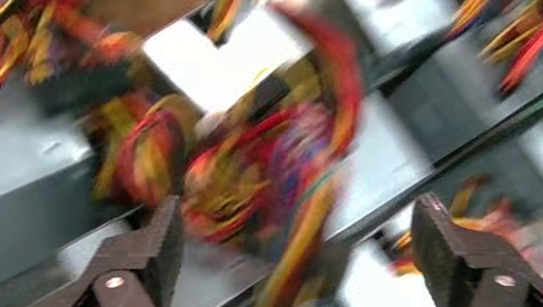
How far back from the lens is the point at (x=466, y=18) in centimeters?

35.0 cm.

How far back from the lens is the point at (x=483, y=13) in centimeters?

34.7 cm.

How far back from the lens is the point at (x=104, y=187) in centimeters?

28.2 cm.

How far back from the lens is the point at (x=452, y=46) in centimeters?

32.9 cm.

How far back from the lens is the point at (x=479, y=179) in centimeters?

31.5 cm.

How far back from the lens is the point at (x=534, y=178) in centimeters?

31.8 cm.

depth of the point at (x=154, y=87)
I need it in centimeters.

26.8 cm.

